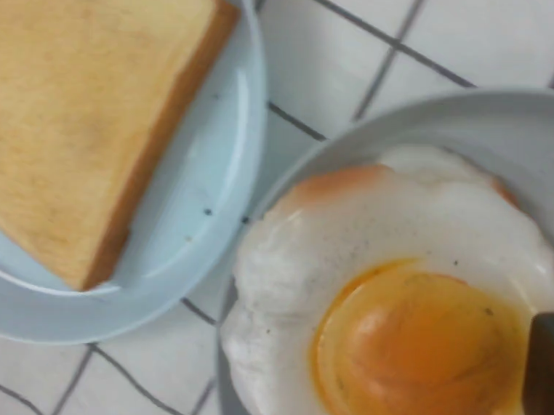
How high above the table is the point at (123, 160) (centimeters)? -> Approximately 1.8 centimeters.
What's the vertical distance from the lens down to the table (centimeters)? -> Approximately 21.8 centimeters.
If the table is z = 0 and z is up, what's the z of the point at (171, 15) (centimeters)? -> Approximately 2.0 centimeters.
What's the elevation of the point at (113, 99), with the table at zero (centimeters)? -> Approximately 1.9 centimeters.
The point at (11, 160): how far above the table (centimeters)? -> Approximately 1.8 centimeters.
